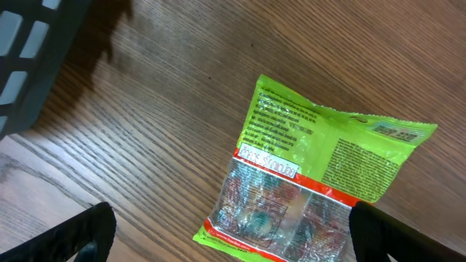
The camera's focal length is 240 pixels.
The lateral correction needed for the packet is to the right.
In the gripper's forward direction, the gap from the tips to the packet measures 3.5 in.
